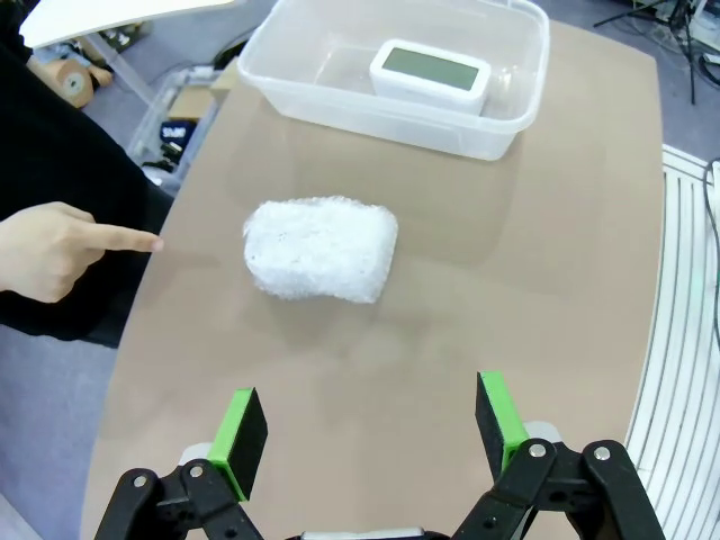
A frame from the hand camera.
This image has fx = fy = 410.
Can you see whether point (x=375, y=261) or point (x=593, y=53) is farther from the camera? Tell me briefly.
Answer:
Of point (x=375, y=261) and point (x=593, y=53), the one with the larger depth is point (x=593, y=53).
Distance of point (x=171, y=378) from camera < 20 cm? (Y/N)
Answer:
N
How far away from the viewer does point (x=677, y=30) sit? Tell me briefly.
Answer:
From the lens, point (x=677, y=30) is about 136.6 cm away.
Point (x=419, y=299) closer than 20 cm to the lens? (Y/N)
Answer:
N
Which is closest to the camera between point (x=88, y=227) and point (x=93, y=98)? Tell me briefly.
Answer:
Of the two, point (x=88, y=227) and point (x=93, y=98), the one nearest the camera is point (x=88, y=227).
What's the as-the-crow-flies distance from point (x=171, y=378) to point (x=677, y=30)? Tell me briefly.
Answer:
Measured in 3D, the distance from point (x=171, y=378) to point (x=677, y=30) is 249.4 cm.
